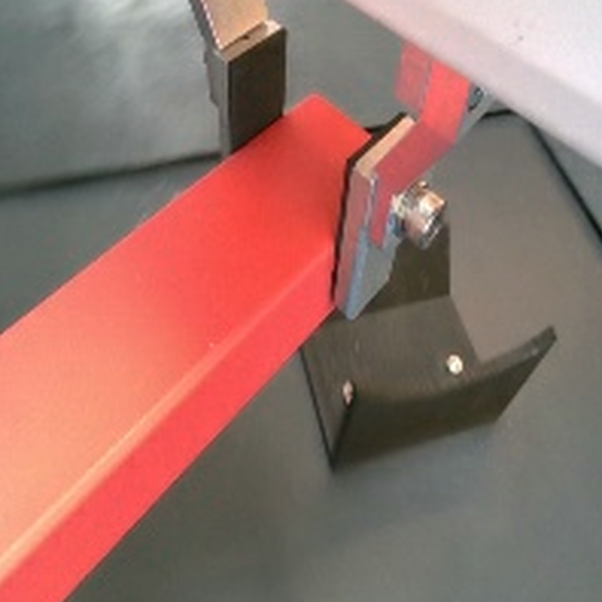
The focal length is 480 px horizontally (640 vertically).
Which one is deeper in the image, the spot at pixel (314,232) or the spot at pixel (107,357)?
spot at pixel (314,232)

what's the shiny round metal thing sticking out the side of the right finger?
a bolt head

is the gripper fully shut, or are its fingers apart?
fingers apart

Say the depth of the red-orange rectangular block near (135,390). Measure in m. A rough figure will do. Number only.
0.11

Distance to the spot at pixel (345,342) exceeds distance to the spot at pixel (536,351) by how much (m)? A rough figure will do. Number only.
0.06

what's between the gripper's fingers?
a long red bar

